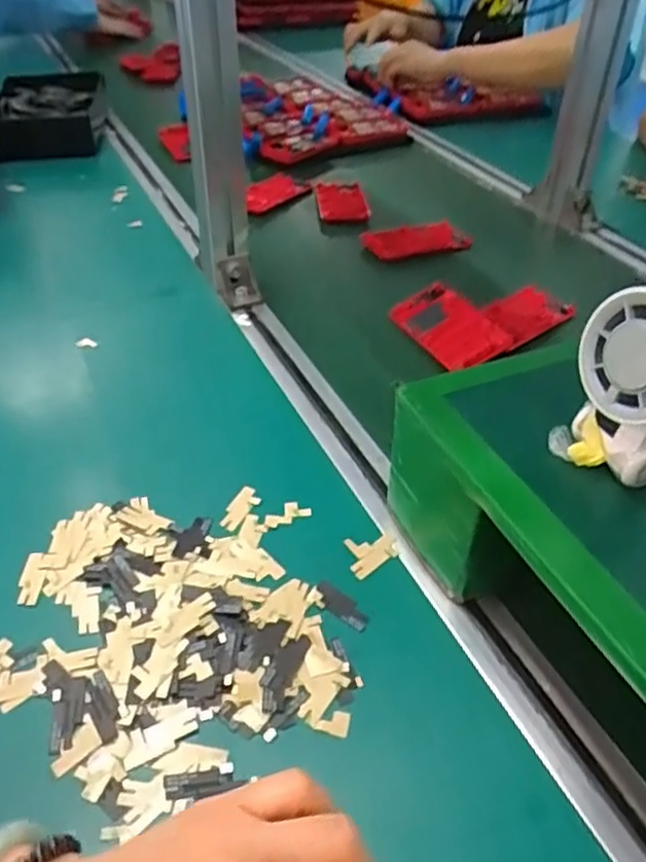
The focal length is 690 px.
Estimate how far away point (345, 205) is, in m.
0.86
